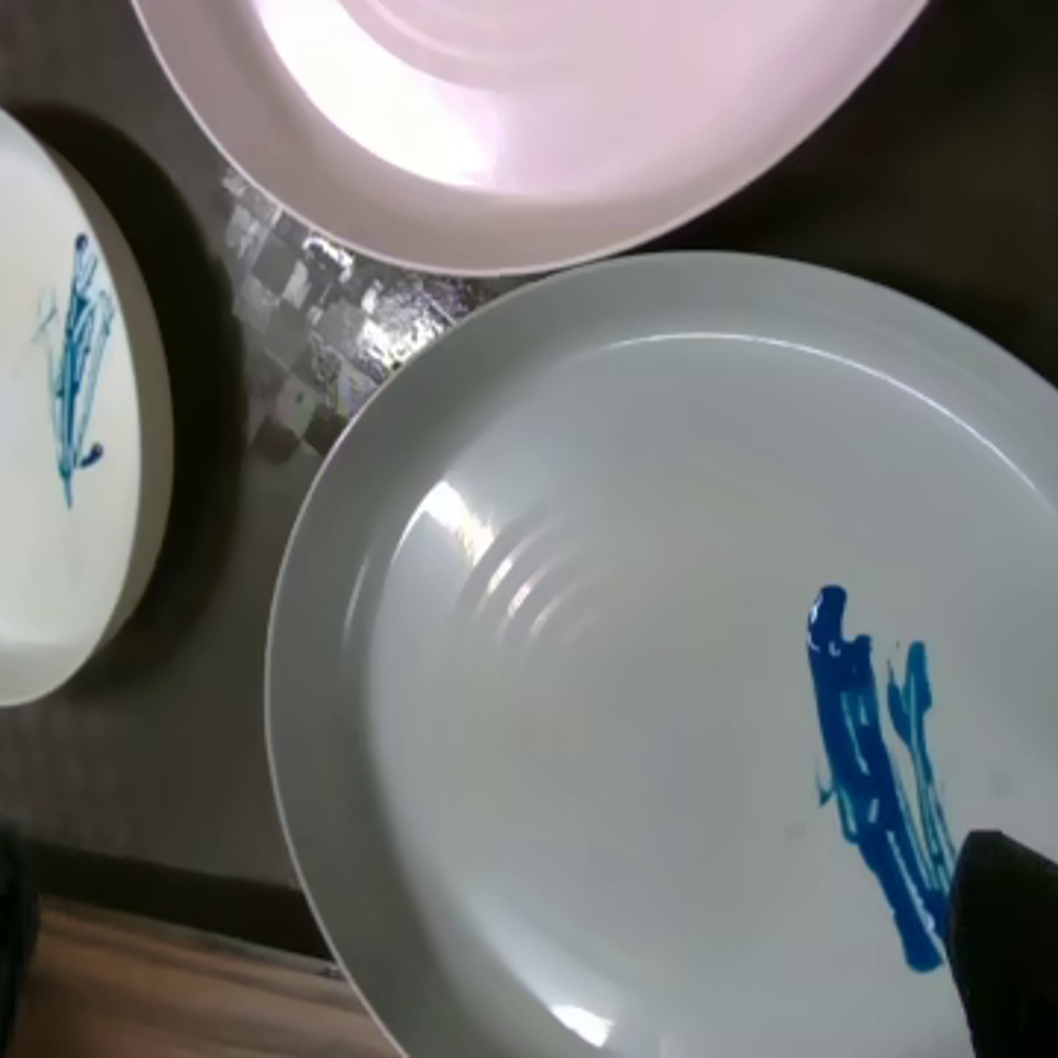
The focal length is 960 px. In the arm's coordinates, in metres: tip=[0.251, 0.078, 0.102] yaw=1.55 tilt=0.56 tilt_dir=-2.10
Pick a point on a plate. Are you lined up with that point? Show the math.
Plate: at (745, 612)
Going straight down, the gripper lands at: (754, 626)
Gap right in the image ≈ -0.002 m
Gap up in the image ≈ 0.003 m
Image right, in the arm's axes = (cos(yaw), sin(yaw)) = (cos(1.55), sin(1.55)) = (0.021, 1.000)
Image up, in the arm's axes = (-sin(yaw), cos(yaw)) = (-1.000, 0.021)
Move = gap right × image right + gap up × image up = -0.002 × (0.021, 1.000) + 0.003 × (-1.000, 0.021) = (-0.003, -0.002) m
Target = tip + move = (0.251, 0.078) + (-0.003, -0.002) = (0.248, 0.076) m
Length of the move = √((-0.003)² + (-0.002)²) = 0.004 m
Lined up (within 0.02 m)? 0.004 < 0.02, so yes
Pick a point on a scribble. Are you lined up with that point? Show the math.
Scribble: at (906, 850)
Going straight down, the gripper lands at: (754, 626)
Gap right in the image ≈ 0.031 m
Gap up in the image ≈ -0.038 m
Image right, in the arm's axes = (cos(yaw), sin(yaw)) = (cos(1.55), sin(1.55)) = (0.021, 1.000)
Image up, in the arm's axes = (-sin(yaw), cos(yaw)) = (-1.000, 0.021)
Move = gap right × image right + gap up × image up = 0.031 × (0.021, 1.000) + (-0.038) × (-1.000, 0.021) = (0.039, 0.030) m
Target = tip + move = (0.251, 0.078) + (0.039, 0.030) = (0.290, 0.108) m
Length of the move = √(0.039² + 0.030²) = 0.049 m
Lined up (within 0.02 m)? 0.049 ≥ 0.02, so no
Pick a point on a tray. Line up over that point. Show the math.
Tray: at (1000, 186)
Going straight down, the gripper lands at: (754, 626)
Gap right in the image ≈ 0.036 m
Gap up in the image ≈ 0.081 m
Image right, in the arm's axes = (cos(yaw), sin(yaw)) = (cos(1.55), sin(1.55)) = (0.021, 1.000)
Image up, in the arm's axes = (-sin(yaw), cos(yaw)) = (-1.000, 0.021)
Move = gap right × image right + gap up × image up = 0.036 × (0.021, 1.000) + 0.081 × (-1.000, 0.021) = (-0.080, 0.038) m
Target = tip + move = (0.251, 0.078) + (-0.080, 0.038) = (0.171, 0.116) m
Length of the move = √((-0.080)² + 0.038²) = 0.089 m
Already lined up (within 0.02 m)? 0.089 ≥ 0.02, so no
